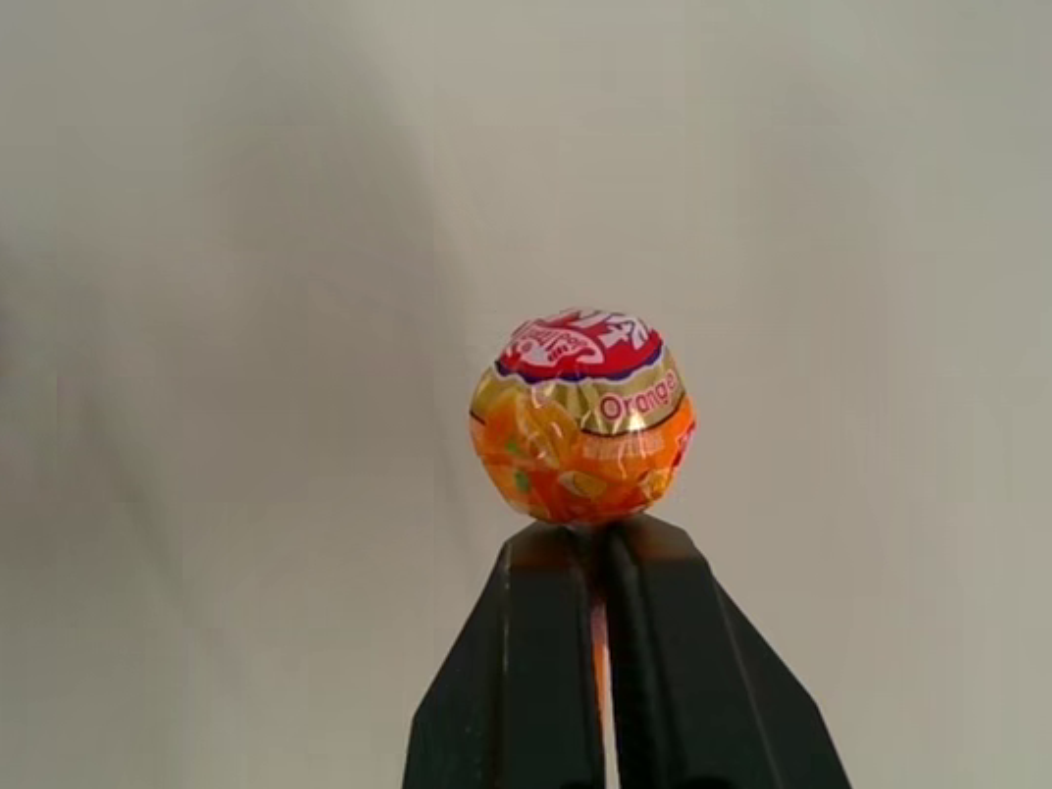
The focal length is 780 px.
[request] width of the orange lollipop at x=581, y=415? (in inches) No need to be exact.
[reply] Approximately 1 inch.
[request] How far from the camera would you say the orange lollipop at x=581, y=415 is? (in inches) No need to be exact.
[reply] Approximately 3 inches.
